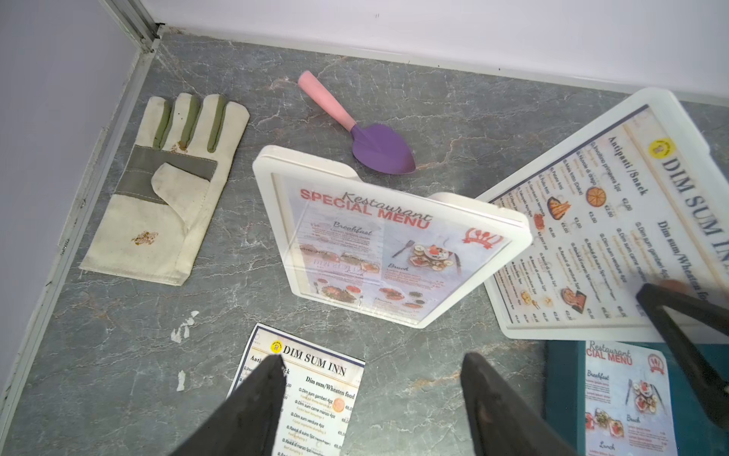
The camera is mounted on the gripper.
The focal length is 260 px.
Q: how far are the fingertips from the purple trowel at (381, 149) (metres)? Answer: 0.330
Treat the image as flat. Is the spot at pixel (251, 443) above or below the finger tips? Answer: below
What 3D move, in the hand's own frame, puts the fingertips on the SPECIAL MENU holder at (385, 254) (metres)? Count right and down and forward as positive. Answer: (0.014, 0.020, 0.104)
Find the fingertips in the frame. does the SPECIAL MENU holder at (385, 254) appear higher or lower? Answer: higher
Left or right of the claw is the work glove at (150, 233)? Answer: left
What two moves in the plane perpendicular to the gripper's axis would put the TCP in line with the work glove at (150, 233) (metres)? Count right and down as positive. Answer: (-0.283, 0.072)
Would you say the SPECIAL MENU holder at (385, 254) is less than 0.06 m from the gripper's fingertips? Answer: no
